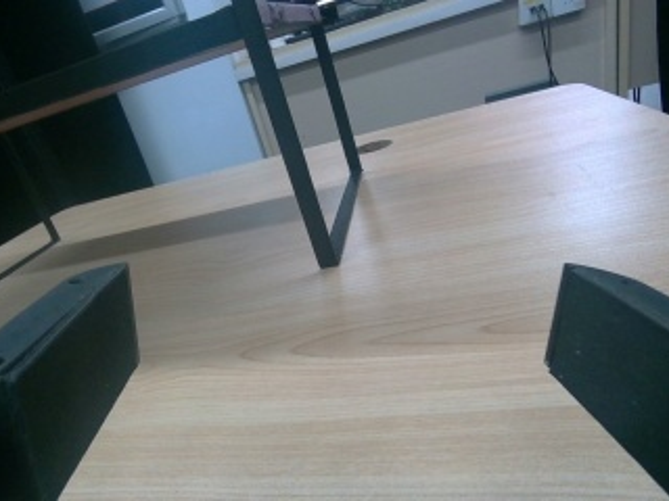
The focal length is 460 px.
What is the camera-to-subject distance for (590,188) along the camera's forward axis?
0.942ft

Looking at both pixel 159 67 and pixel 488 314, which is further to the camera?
pixel 159 67

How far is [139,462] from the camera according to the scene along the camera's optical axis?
169 mm

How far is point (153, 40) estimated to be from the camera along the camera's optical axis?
0.234 m

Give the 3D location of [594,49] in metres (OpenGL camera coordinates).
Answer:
(0.808, 0.630, -1.472)

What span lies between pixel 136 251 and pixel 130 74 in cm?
22.5

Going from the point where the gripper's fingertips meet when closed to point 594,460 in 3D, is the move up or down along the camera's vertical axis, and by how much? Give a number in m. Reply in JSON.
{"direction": "down", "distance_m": 0.052}

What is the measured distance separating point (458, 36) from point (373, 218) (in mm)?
1403

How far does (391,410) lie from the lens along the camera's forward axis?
16.4 centimetres

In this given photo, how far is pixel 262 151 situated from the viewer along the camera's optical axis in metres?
1.753

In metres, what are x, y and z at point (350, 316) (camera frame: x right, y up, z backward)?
(0.007, -0.033, -0.227)

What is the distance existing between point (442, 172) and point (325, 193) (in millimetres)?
107

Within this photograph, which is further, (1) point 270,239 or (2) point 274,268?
(1) point 270,239

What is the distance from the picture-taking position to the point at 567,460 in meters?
0.132

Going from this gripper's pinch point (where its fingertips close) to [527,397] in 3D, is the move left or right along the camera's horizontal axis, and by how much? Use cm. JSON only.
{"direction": "right", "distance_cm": 6.4}

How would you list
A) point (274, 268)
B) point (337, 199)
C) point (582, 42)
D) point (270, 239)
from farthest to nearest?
point (582, 42) → point (337, 199) → point (270, 239) → point (274, 268)

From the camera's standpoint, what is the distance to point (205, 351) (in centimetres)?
23.0

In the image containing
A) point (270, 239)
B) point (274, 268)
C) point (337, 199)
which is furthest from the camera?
point (337, 199)

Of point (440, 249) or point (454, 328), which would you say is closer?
point (454, 328)

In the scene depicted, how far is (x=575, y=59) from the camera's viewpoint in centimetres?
149.3

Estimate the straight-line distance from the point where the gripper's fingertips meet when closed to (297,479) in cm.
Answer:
7.7

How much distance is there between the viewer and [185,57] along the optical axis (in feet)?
0.773

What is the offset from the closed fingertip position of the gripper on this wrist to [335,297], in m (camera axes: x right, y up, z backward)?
(0.000, -0.019, -0.136)

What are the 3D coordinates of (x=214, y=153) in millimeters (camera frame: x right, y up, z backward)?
(-479, 386, -1775)

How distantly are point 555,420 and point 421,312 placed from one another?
0.260ft

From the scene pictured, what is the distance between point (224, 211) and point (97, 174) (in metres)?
1.430

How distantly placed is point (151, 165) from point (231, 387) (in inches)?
71.90
